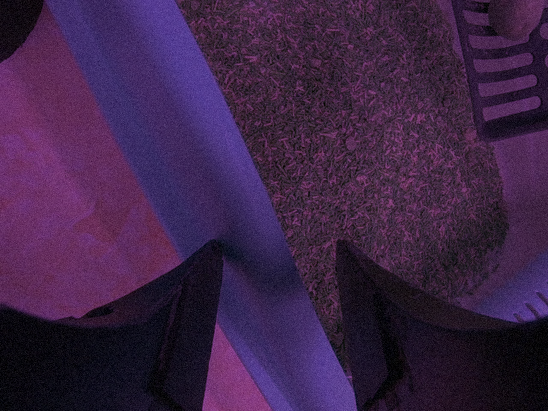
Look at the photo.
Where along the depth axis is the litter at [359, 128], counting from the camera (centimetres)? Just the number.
27.8
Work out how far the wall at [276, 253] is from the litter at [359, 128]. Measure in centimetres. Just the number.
18.2
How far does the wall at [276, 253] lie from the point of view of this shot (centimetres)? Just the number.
13.1
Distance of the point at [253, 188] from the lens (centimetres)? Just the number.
12.2
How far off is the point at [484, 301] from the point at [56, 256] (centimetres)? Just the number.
32.0
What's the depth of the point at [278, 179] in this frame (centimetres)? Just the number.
26.6
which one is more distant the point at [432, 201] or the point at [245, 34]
point at [432, 201]
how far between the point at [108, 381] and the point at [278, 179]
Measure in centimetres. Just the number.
21.7
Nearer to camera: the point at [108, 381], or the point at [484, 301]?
point at [108, 381]
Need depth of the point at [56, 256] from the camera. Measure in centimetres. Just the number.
23.8
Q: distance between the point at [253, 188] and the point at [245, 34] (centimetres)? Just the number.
19.8
